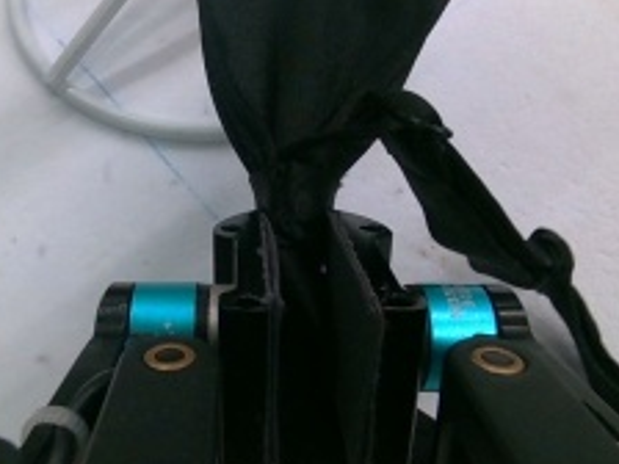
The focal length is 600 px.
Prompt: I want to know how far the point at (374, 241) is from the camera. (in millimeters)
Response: Approx. 93 millimetres

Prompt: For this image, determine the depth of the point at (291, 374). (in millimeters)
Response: Approx. 86 millimetres

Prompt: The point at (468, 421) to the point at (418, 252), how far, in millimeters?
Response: Approx. 106 millimetres

